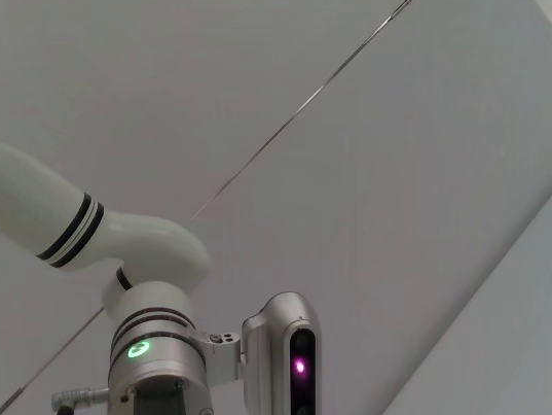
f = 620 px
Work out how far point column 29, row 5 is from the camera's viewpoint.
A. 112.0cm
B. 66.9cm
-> B. 66.9cm
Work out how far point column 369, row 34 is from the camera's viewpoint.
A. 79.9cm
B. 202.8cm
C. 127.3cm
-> A. 79.9cm
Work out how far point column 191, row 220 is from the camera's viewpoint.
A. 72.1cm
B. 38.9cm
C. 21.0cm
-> A. 72.1cm
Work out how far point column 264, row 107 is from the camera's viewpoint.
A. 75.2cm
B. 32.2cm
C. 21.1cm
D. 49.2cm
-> A. 75.2cm
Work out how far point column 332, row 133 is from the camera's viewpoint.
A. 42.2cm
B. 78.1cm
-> B. 78.1cm
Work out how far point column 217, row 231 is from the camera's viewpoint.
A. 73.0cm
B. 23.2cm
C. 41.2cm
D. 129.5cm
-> A. 73.0cm
